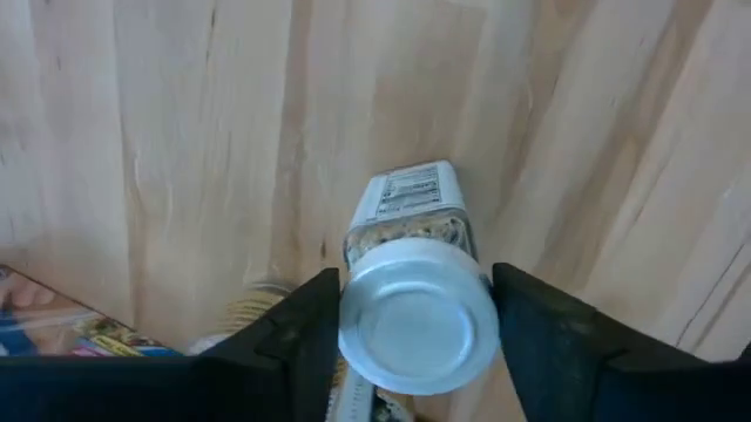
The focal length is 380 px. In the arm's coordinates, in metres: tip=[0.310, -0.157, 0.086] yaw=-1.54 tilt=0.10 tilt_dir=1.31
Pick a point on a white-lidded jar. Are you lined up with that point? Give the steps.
White-lidded jar: pixel (418, 315)
Where the gripper would land: (413, 280)
Gap right in the image: about 0.002 m
Gap up in the image: about 0.000 m
Image right, in the arm's axes = (cos(yaw), sin(yaw)) = (cos(-1.54), sin(-1.54)) = (0.031, -1.000)
Image up, in the arm's axes = (-sin(yaw), cos(yaw)) = (1.000, 0.031)
Move = gap right * image right + gap up * image up = 0.002 * (0.031, -1.000) + 0.000 * (1.000, 0.031) = (0.000, -0.002) m
Target = tip + move = (0.310, -0.157) + (0.000, -0.002) = (0.310, -0.159) m
Length of the move = sqrt(0.000^2 + (-0.002)^2) = 0.002 m
Lined up (within 0.02 m)? 0.002 < 0.02, so yes
